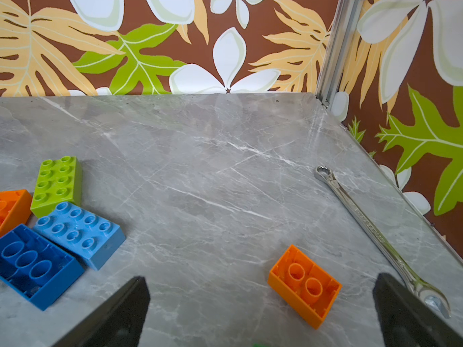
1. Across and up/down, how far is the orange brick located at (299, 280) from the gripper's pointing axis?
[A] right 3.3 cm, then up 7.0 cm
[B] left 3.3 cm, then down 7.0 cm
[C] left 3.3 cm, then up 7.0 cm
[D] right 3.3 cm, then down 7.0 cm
D
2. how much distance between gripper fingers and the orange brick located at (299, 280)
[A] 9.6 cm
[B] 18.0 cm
A
